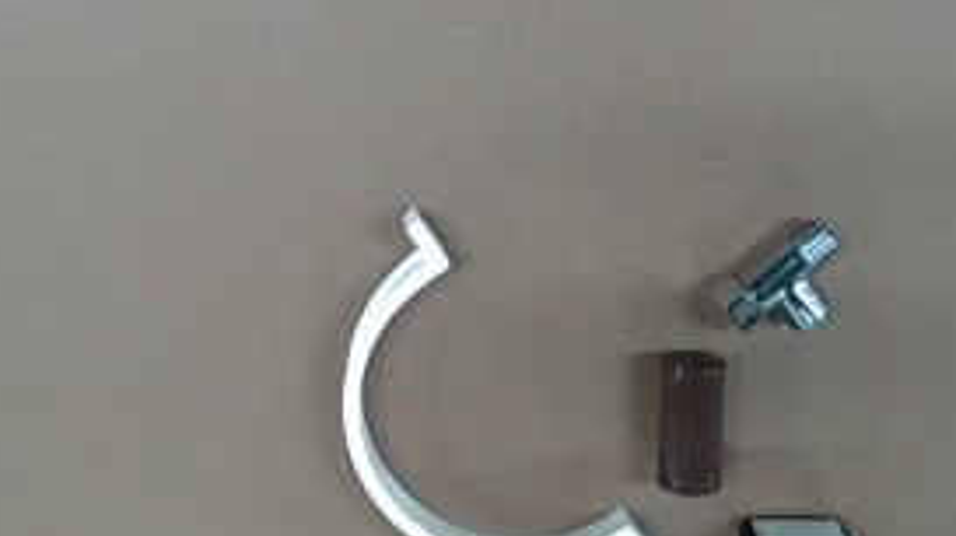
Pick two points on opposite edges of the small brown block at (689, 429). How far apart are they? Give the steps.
Physical span ~ 6.6 cm
Edge pixels: (687, 495), (692, 352)
Apparent span = sqrt((692 - 687)**2 + (495 - 352)**2) = 143 px
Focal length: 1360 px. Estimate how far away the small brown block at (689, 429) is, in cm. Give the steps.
Distance = focal length * physical span / apparent span = 1360 * 6.6 / 143 = 62.8 cm
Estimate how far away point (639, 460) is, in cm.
63.9
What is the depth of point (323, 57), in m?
0.607
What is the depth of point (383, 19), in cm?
60.4
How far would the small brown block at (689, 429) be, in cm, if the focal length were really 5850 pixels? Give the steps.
Distance = focal length * physical span / apparent span = 5850 * 6.6 / 143 = 270.0 cm
